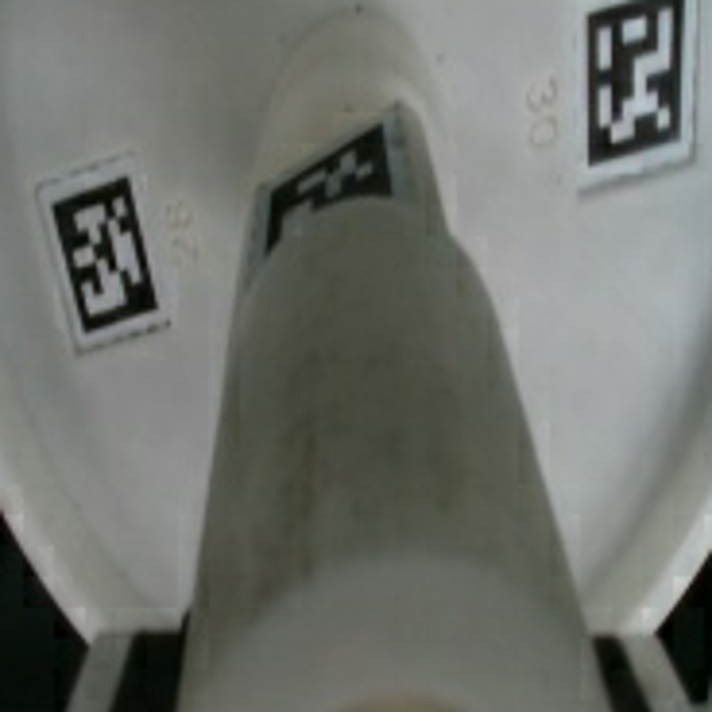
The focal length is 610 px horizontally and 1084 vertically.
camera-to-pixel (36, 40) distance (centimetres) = 13.6
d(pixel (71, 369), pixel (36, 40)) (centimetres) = 4.7
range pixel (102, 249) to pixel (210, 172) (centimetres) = 3.0
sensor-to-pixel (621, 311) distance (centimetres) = 15.0
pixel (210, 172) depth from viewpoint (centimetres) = 14.3
